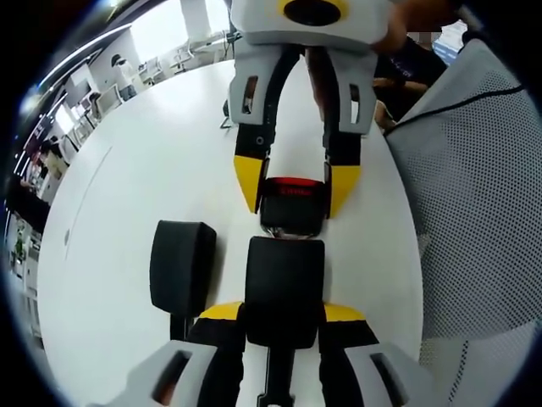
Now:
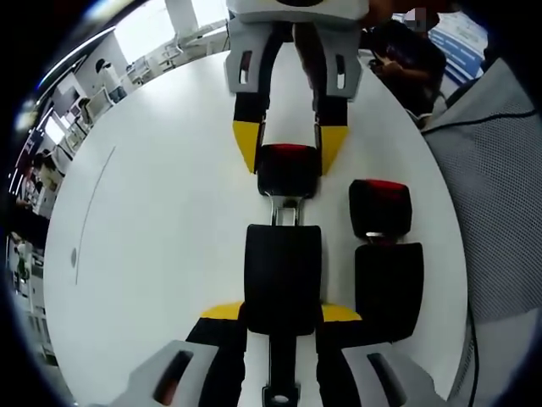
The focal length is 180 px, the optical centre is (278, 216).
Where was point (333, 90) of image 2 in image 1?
moved
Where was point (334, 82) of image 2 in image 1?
moved
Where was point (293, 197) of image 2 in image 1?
moved
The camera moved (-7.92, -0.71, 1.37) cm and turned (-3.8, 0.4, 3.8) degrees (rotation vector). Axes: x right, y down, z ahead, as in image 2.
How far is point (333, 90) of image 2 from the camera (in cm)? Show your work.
In image 1: it moved, so can't triangulate
Estimated depth ≈ 10.4 cm
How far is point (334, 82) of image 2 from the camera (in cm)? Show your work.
In image 1: it moved, so can't triangulate
Estimated depth ≈ 10.0 cm
